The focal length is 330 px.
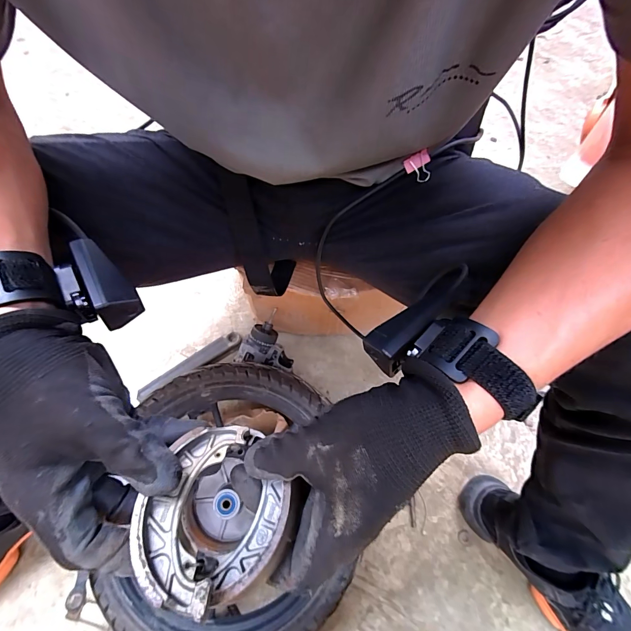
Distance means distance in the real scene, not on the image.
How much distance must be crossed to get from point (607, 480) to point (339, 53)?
15.51 inches

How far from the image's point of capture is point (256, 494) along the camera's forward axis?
22.1 cm

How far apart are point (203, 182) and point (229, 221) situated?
48 millimetres

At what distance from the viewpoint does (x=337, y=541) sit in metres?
0.175

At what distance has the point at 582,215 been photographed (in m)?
0.192

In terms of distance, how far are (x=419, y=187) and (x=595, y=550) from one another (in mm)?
429

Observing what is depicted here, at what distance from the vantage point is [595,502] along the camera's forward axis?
1.081 feet

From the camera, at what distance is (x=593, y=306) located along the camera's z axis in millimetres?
172

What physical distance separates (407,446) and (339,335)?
0.503 meters

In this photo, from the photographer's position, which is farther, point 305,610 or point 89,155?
point 305,610

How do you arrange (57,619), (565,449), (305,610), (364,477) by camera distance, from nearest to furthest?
1. (364,477)
2. (565,449)
3. (305,610)
4. (57,619)

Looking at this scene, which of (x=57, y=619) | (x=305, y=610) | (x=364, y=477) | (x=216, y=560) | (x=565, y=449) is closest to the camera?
(x=364, y=477)

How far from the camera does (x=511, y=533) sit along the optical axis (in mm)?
429

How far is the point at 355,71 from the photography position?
198 millimetres

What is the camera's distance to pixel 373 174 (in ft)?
1.059

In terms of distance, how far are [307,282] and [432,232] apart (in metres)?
0.235

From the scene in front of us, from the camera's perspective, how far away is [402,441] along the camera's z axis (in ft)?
0.552

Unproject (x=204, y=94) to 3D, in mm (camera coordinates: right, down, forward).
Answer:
(-74, -147, 218)

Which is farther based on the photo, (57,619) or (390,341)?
(57,619)

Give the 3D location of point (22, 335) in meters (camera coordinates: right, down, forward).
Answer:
(-0.160, 0.011, 0.180)

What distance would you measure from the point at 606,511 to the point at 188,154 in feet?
1.797

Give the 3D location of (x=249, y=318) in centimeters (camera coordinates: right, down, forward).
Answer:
(-13.5, 0.5, 67.9)

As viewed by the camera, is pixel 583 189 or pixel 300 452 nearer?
pixel 300 452
